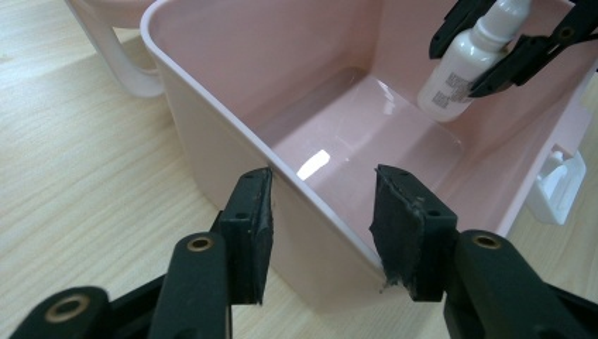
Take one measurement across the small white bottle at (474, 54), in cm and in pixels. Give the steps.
Actual size: about 2.6 cm
Endpoints: (454, 40), (492, 67)
Size in the image = sqrt((492 - 454)^2 + (67 - 40)^2) = 47 px
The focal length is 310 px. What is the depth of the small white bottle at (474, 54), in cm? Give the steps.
Depth = focal length * actual size / size in the image = 310 * 2.6 / 47 = 17.1 cm
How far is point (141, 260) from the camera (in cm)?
19.6
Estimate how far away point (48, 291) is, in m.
0.180
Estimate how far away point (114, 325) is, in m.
0.058
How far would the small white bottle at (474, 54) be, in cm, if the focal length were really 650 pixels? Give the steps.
Depth = focal length * actual size / size in the image = 650 * 2.6 / 47 = 36.0 cm
